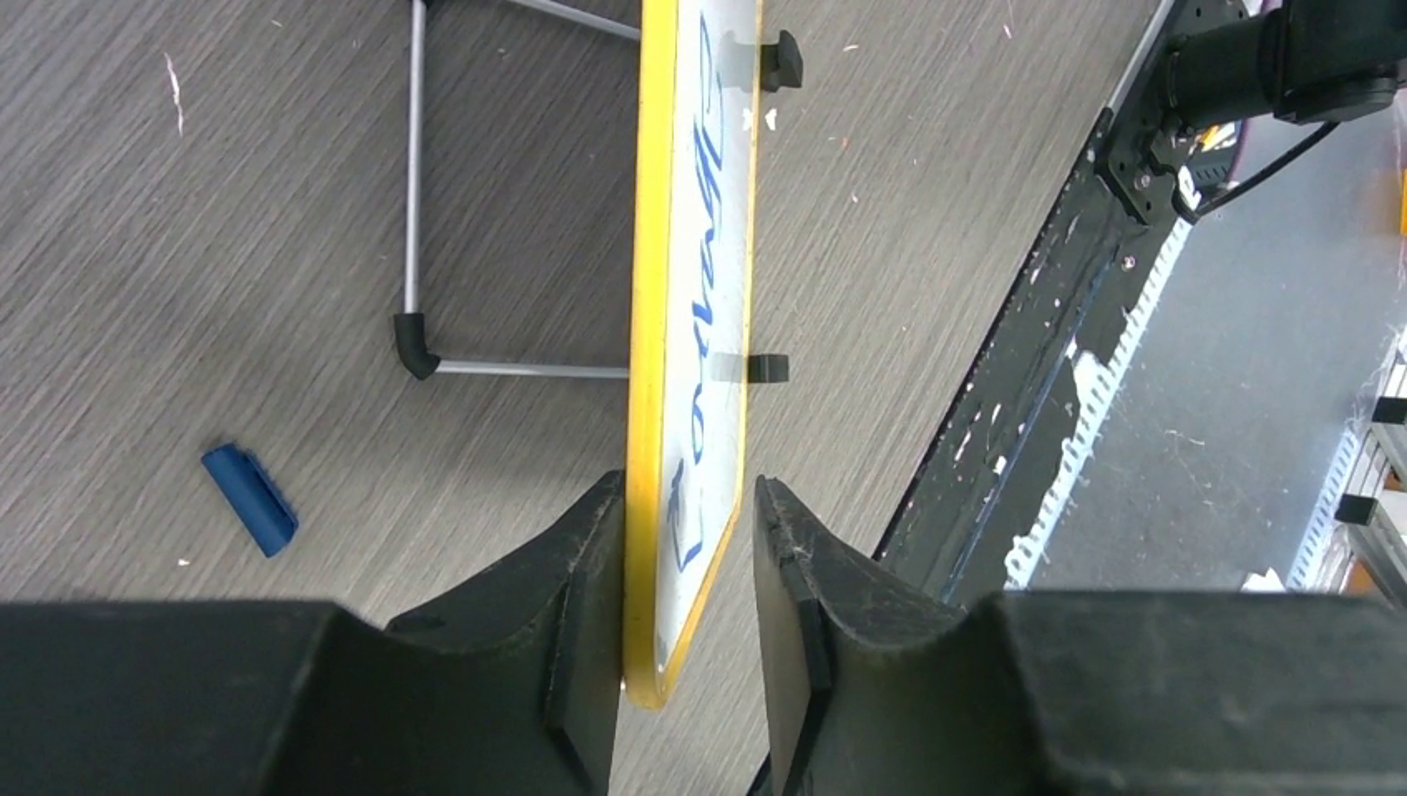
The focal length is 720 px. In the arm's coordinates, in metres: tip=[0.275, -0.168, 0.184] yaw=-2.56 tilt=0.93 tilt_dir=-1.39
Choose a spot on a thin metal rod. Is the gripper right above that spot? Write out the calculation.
Thin metal rod: at (412, 241)
Where the gripper would land: (684, 486)
Error right in the image: about -0.037 m
Error up in the image: about 0.073 m
Image right, in the arm's axes = (cos(yaw), sin(yaw)) = (cos(-2.56), sin(-2.56)) = (-0.836, -0.549)
Image up, in the arm's axes = (-sin(yaw), cos(yaw)) = (0.549, -0.836)
Move = error right * image right + error up * image up = -0.037 * (-0.836, -0.549) + 0.073 * (0.549, -0.836) = (0.071, -0.041) m
Target = tip + move = (0.275, -0.168) + (0.071, -0.041) = (0.346, -0.209) m
Length of the move = sqrt(0.071^2 + (-0.041)^2) = 0.082 m
Lined up (within 0.02 m)? 0.082 >= 0.02, so no
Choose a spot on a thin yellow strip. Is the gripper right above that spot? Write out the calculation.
Thin yellow strip: at (637, 556)
Where the gripper would land: (684, 486)
Error right in the image: about -0.020 m
Error up in the image: about -0.008 m
Image right, in the arm's axes = (cos(yaw), sin(yaw)) = (cos(-2.56), sin(-2.56)) = (-0.836, -0.549)
Image up, in the arm's axes = (-sin(yaw), cos(yaw)) = (0.549, -0.836)
Move = error right * image right + error up * image up = -0.020 * (-0.836, -0.549) + (-0.008) * (0.549, -0.836) = (0.012, 0.018) m
Target = tip + move = (0.275, -0.168) + (0.012, 0.018) = (0.287, -0.150) m
Length of the move = sqrt(0.012^2 + 0.018^2) = 0.022 m
Lined up (within 0.02 m)? 0.022 >= 0.02, so no
